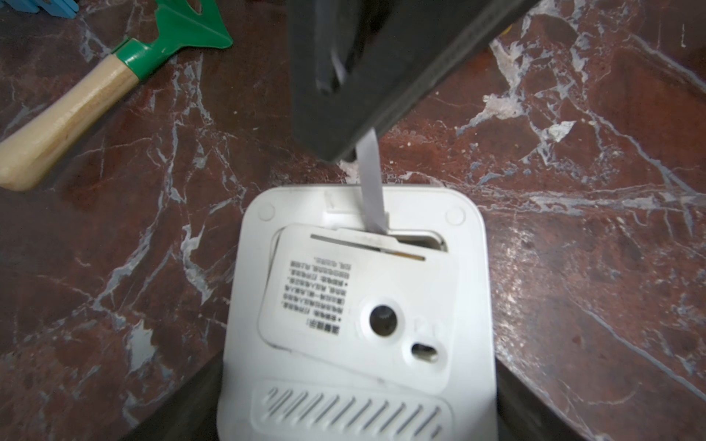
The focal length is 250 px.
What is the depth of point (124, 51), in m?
0.15
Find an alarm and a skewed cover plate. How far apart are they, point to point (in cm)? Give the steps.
Alarm: at (359, 305), depth ≈ 7.7 cm
Skewed cover plate: at (400, 290), depth ≈ 7.6 cm
Gap in the image plane ≈ 1.3 cm
Depth gap = 7.7 - 7.6 = 0.1 cm
Total distance = sqrt(gap in the image plane^2 + depth gap^2) = sqrt(1.3^2 + 0.1^2) = 1.3 cm
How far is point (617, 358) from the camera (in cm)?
10.9
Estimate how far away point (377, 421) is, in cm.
7.0
